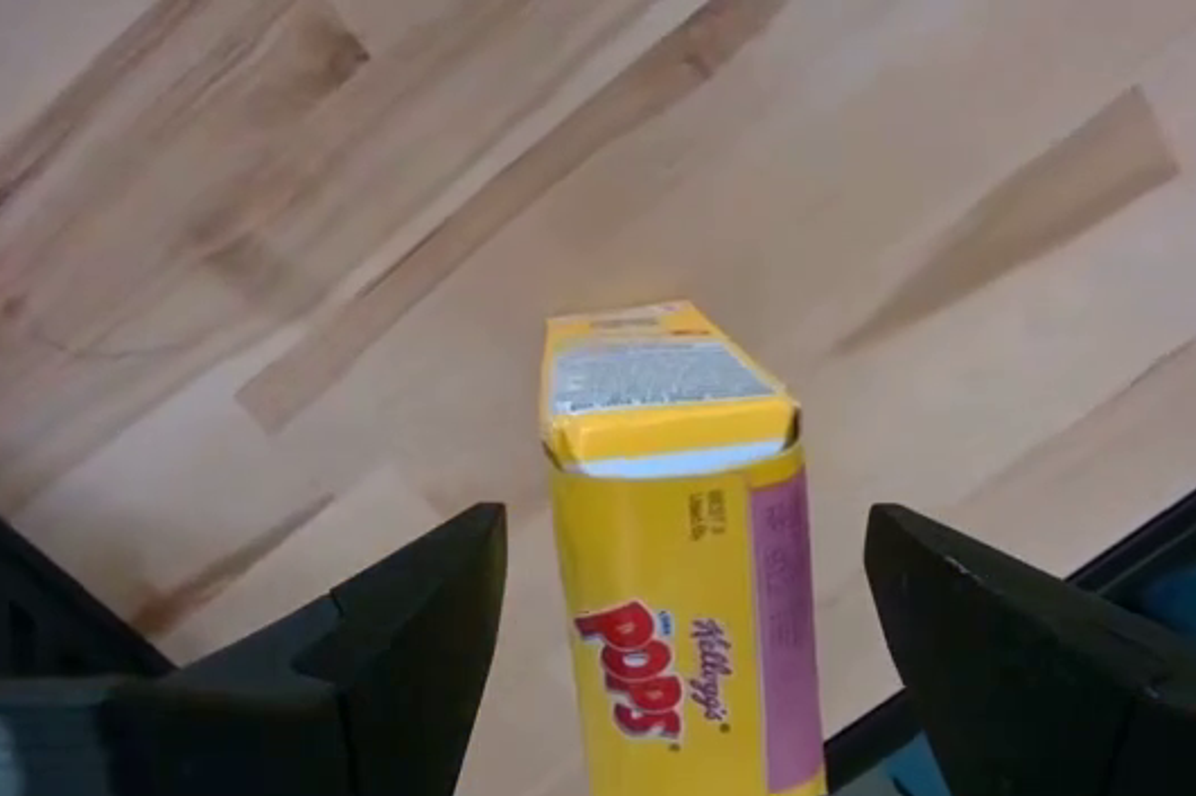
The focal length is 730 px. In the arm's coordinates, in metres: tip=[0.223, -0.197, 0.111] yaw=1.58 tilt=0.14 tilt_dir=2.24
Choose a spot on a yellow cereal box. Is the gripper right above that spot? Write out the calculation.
Yellow cereal box: pixel (666, 418)
Spot straight below the gripper: (697, 539)
Error right in the image: about -0.005 m
Error up in the image: about 0.018 m
Image right, in the arm's axes = (cos(yaw), sin(yaw)) = (cos(1.58), sin(1.58)) = (-0.009, 1.000)
Image up, in the arm's axes = (-sin(yaw), cos(yaw)) = (-1.000, -0.009)
Move = error right * image right + error up * image up = -0.005 * (-0.009, 1.000) + 0.018 * (-1.000, -0.009) = (-0.018, -0.005) m
New position = tip + move = (0.223, -0.197) + (-0.018, -0.005) = (0.205, -0.202) m
Length of the move = sqrt((-0.018)^2 + (-0.005)^2) = 0.019 m
Lined up (within 0.02 m)? 0.019 < 0.02, so yes
